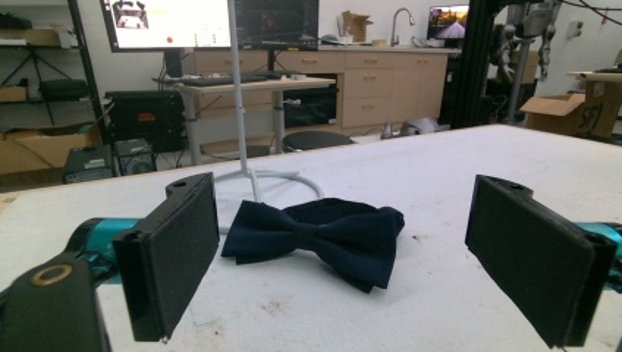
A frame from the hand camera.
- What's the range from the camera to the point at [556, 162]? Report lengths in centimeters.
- 43.5 cm.
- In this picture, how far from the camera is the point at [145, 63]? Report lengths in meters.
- 2.722 m.
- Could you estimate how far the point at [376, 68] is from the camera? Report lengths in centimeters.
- 302.7 cm.
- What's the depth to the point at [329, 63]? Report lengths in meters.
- 2.809 m.
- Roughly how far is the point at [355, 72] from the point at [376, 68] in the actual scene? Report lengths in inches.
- 9.2 in.
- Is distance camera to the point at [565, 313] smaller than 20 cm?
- Yes.
